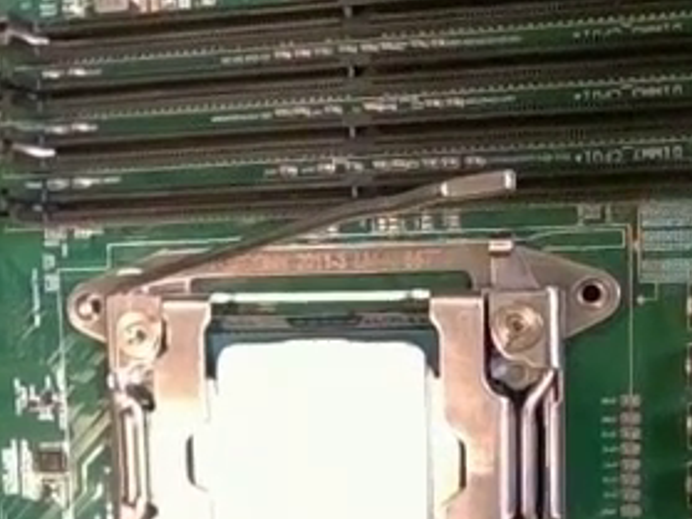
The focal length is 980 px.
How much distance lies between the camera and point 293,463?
17.1cm

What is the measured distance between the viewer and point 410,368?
0.167 metres

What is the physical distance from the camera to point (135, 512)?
18.0 centimetres

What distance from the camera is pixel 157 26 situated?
0.606ft

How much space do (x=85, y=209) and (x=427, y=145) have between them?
65 millimetres

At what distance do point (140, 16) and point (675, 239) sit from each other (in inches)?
4.06

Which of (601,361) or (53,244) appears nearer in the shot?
(601,361)

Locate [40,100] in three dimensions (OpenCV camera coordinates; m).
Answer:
(-0.056, -0.029, 0.187)

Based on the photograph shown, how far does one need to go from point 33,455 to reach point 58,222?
46 millimetres

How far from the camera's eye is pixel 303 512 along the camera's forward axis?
17.0cm

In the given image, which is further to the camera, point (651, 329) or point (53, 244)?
point (53, 244)

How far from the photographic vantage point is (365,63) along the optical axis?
0.175 m

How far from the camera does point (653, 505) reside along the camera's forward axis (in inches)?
6.43

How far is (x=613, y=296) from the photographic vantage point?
0.542 feet

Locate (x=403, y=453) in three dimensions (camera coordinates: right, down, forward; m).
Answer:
(0.010, 0.034, 0.166)

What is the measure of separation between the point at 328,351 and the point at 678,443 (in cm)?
6.2

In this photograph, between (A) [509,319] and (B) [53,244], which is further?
(B) [53,244]
